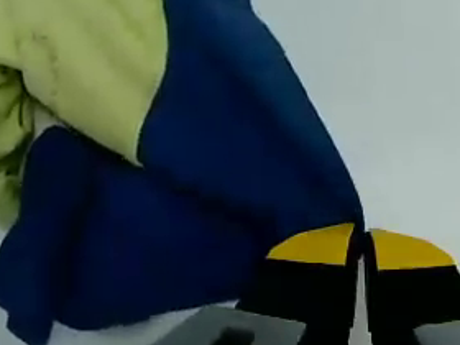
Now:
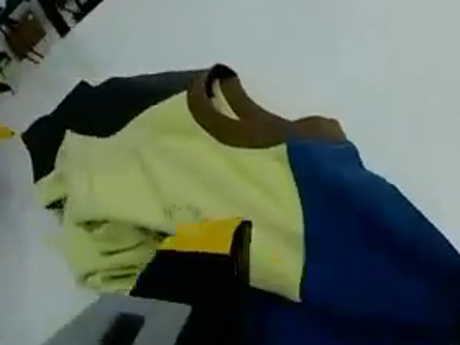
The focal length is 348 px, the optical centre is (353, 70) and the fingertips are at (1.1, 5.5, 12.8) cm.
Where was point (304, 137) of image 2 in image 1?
out of view
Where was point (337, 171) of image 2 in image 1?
[213, 7]
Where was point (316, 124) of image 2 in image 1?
out of view
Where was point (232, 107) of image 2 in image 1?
out of view
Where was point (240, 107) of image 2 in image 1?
out of view
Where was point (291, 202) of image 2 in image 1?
[156, 40]
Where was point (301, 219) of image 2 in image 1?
[163, 60]
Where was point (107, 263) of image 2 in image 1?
out of view
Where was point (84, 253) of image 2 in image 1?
out of view
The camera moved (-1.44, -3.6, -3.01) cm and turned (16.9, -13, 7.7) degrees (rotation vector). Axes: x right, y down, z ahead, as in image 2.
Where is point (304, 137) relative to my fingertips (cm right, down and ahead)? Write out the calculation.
Same point in image 1: out of view, so can't triangulate
Depth ≈ 21.0 cm
Right of the camera = (x − centre x) × depth ÷ focal length = (304 − 353) × 21.0 ÷ 348 = -3.0 cm
Down from the camera = (y − centre y) × depth ÷ focal length = (137 − 70) × 21.0 ÷ 348 = 4.0 cm
From the fingertips = (right, down, depth) − fingertips = (-3.0, 4.0, 21.0) − (1.1, 5.5, 12.8) = (-4.1, -1.5, 8.2) cm
Between the fingers? no
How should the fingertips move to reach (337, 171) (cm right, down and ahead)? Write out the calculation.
Same point in image 1: (213, 7)
Lens distortion: too large to triangulate
Depth ≈ 18.7 cm
Right of the camera ≈ -0.9 cm
Down from the camera ≈ 5.6 cm
From the fingertips = (right, down, depth) − fingertips = (-0.9, 5.6, 18.7) − (1.1, 5.5, 12.8) = (-2.0, 0.1, 5.9) cm
Between the fingers? no
